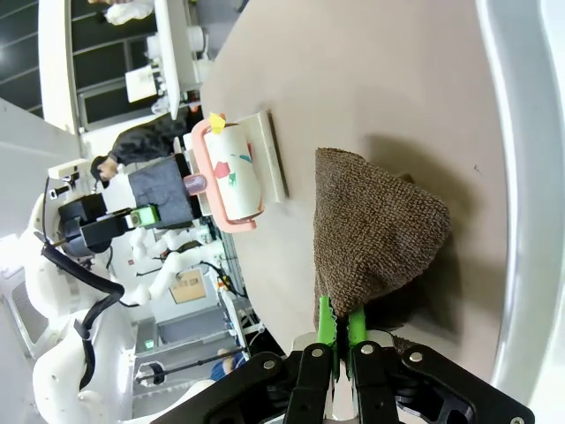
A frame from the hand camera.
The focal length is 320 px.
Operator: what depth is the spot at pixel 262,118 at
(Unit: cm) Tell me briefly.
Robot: Depth: 34.2 centimetres.
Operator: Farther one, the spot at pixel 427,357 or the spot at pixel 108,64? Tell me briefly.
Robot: Looks like the spot at pixel 108,64.
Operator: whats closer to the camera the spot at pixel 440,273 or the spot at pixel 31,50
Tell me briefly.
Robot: Looks like the spot at pixel 440,273.
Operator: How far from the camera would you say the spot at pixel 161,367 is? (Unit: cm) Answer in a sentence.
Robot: I'd say 203.3 centimetres.
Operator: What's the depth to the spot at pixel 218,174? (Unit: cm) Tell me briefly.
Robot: Close to 32.9 centimetres.
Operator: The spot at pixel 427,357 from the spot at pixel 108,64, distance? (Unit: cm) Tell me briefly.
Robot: Around 618.1 centimetres, point to point.
